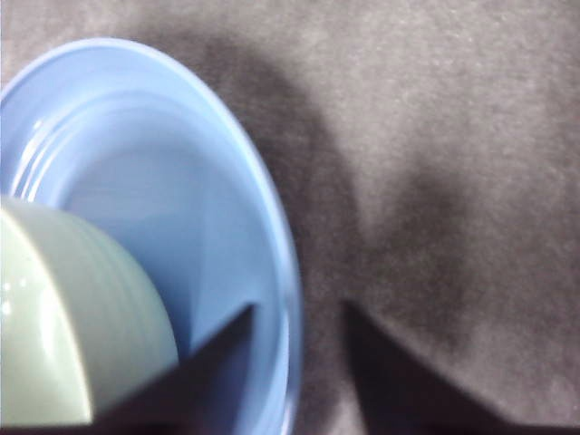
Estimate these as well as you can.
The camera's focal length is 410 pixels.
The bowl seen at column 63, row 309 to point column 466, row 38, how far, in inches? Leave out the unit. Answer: 5.4
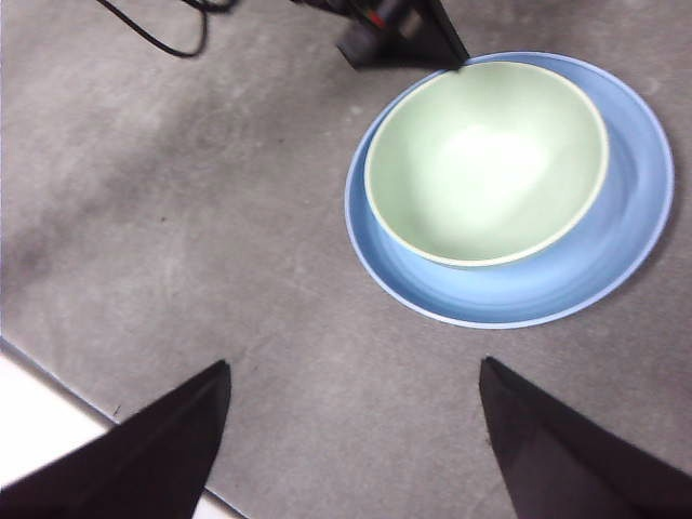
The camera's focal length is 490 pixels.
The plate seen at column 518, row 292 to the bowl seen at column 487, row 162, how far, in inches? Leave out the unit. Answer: 3.8
